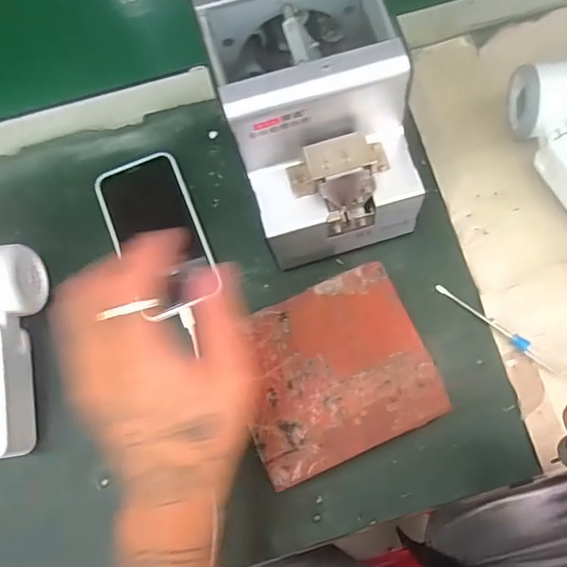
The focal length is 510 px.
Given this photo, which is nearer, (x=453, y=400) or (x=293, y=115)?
(x=293, y=115)

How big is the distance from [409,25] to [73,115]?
325 millimetres

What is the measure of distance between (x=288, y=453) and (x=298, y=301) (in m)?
0.12

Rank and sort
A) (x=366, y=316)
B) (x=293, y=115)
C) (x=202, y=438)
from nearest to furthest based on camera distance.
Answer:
1. (x=202, y=438)
2. (x=293, y=115)
3. (x=366, y=316)

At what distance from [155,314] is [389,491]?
23.7 cm

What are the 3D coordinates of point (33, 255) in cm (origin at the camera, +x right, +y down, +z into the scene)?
(-20.6, -2.1, 45.9)

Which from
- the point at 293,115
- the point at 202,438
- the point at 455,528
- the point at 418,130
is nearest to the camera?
the point at 202,438

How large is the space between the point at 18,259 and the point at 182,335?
223mm

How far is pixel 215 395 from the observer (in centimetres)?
28.9

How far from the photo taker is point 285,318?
0.40m

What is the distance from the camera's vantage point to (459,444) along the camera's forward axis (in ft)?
1.28

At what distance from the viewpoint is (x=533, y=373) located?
0.40m

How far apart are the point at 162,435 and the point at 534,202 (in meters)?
0.36

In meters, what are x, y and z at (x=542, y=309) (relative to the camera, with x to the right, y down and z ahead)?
(0.218, 0.022, 0.410)

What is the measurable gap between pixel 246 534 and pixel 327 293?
0.21 metres

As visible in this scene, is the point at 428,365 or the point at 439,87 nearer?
the point at 428,365

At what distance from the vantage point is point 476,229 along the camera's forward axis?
441 millimetres

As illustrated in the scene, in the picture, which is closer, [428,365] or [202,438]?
[202,438]

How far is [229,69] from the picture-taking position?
41.1 cm

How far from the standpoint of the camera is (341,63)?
1.105 feet

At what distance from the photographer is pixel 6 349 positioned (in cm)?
42.7

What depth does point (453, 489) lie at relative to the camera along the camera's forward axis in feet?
1.25

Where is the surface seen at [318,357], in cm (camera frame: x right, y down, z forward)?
(2.8, 5.7, 38.6)
